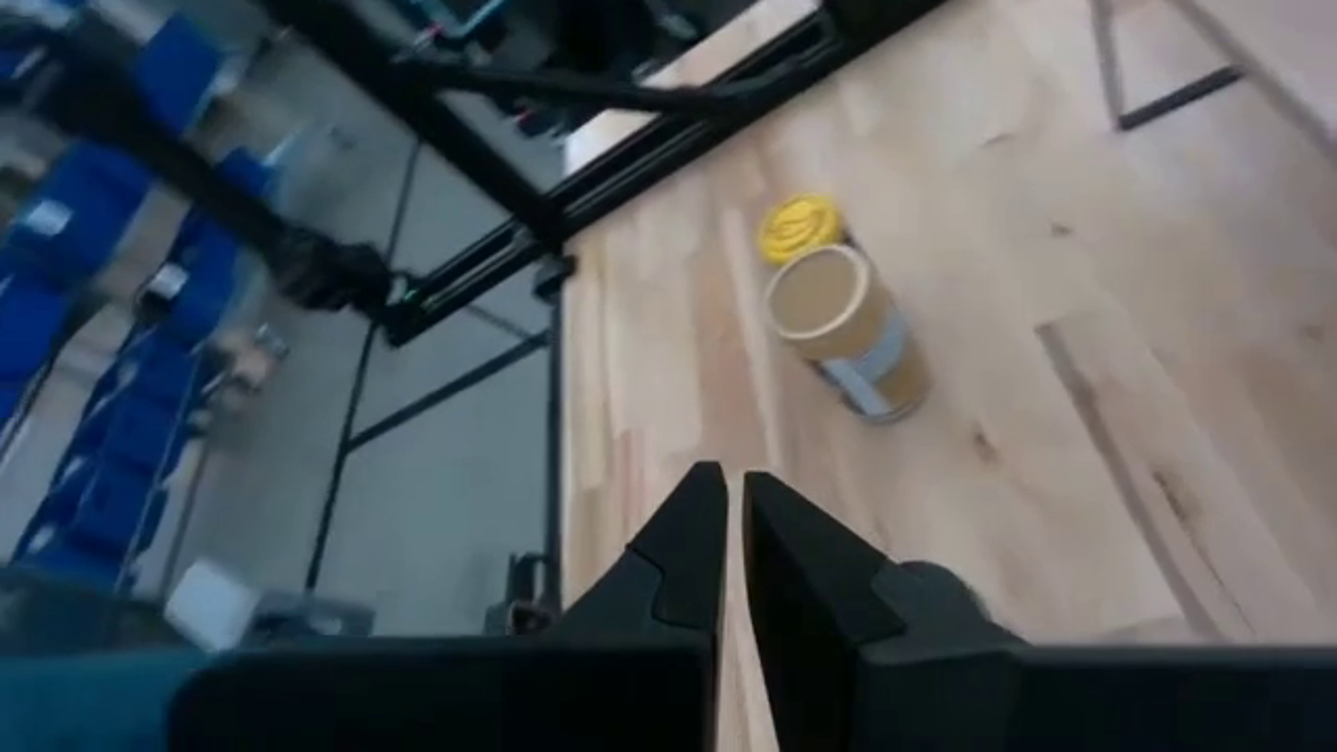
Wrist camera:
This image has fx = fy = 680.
How much jaw opening does the yellow-lidded jar at pixel (805, 222) require?
1: 1.1 centimetres
2: 2.3 centimetres
3: 4.8 centimetres
Answer:
3
